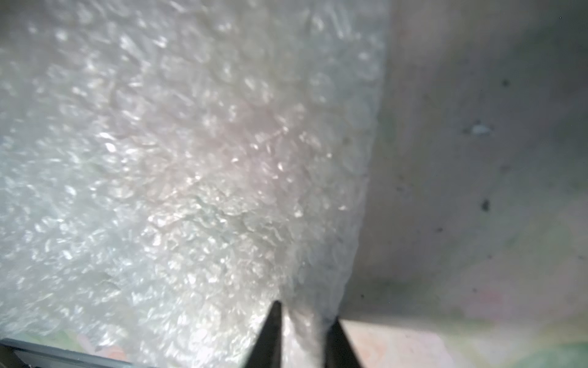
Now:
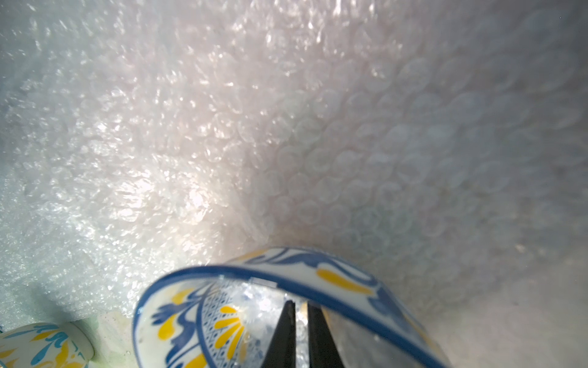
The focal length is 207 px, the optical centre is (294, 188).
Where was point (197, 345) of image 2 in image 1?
out of view
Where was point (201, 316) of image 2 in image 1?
out of view
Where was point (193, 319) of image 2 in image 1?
out of view
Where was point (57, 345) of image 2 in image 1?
out of view
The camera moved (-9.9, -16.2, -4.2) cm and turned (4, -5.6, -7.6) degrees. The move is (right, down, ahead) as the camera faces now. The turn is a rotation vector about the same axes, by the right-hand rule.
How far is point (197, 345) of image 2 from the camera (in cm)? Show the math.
Same point in image 1: out of view, so can't triangulate
Depth by eye ≈ 10.6 cm
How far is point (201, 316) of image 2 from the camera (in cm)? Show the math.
Same point in image 1: out of view, so can't triangulate
Depth by eye ≈ 10.8 cm
